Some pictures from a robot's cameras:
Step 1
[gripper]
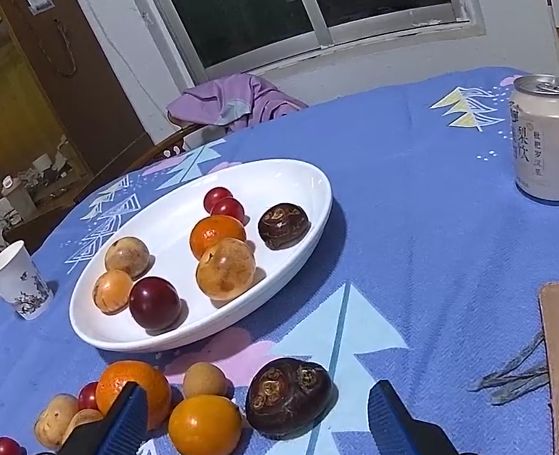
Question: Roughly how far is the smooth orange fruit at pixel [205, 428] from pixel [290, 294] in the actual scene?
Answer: about 4.9 in

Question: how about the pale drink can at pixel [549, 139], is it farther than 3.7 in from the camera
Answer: yes

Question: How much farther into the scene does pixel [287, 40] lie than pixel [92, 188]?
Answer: about 7.9 in

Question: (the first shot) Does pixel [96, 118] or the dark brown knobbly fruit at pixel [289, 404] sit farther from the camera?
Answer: pixel [96, 118]

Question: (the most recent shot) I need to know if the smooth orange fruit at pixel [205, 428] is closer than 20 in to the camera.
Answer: yes

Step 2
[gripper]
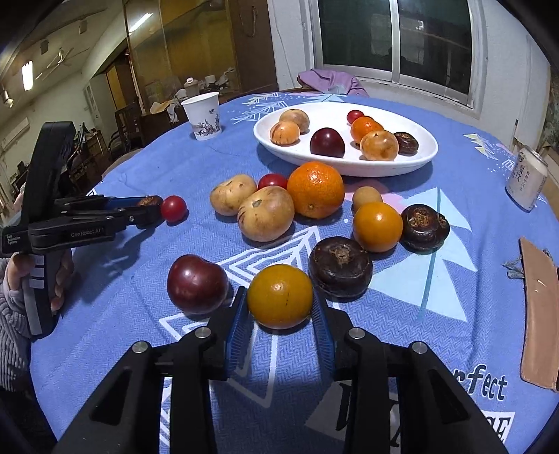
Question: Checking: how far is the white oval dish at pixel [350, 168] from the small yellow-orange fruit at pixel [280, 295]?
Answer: about 5.4 in

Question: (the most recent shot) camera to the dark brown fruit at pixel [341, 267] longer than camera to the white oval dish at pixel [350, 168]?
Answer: no

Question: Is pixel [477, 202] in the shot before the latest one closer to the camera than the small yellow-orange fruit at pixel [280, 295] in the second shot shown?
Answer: no

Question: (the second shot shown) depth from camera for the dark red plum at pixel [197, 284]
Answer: about 4.6 in

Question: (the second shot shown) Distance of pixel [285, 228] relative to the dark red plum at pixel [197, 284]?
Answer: about 2.9 in

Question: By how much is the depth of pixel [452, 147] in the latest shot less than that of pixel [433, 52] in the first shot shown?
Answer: 36.0 in

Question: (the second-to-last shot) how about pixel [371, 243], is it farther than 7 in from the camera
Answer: yes

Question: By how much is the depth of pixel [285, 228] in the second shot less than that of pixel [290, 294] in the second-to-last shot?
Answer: 4.5 in

